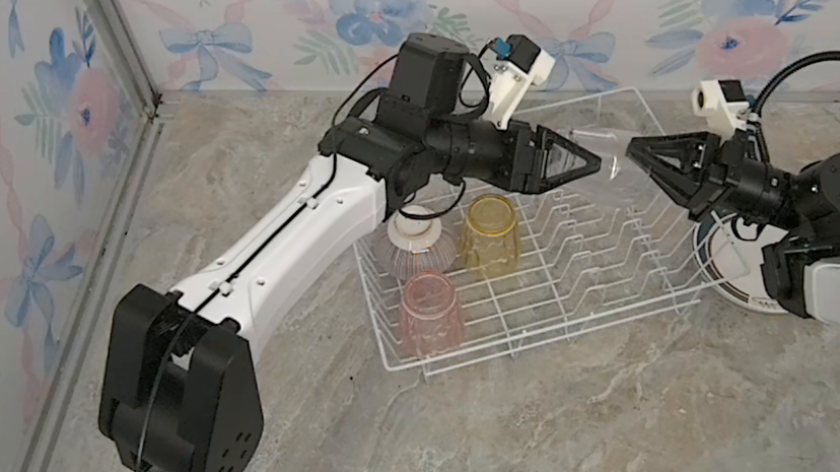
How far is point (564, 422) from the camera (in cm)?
89.7
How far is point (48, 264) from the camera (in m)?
0.985
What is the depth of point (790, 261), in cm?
72.5
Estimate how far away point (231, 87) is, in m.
1.251
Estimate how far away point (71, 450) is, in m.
0.877
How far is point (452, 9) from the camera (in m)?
1.150
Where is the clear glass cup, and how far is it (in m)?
(684, 379), 0.925 m
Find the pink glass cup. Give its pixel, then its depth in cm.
(431, 321), 87.1 cm
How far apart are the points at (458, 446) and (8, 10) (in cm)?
74.4
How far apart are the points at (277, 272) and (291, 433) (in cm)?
44.5
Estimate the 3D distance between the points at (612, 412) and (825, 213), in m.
0.363
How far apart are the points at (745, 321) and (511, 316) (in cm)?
30.4
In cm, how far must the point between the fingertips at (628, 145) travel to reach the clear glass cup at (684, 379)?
33.3
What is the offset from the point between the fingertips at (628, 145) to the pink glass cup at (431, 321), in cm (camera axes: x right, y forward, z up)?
-20.5, 9.7, -19.8
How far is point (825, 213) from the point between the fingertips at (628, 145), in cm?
19.3
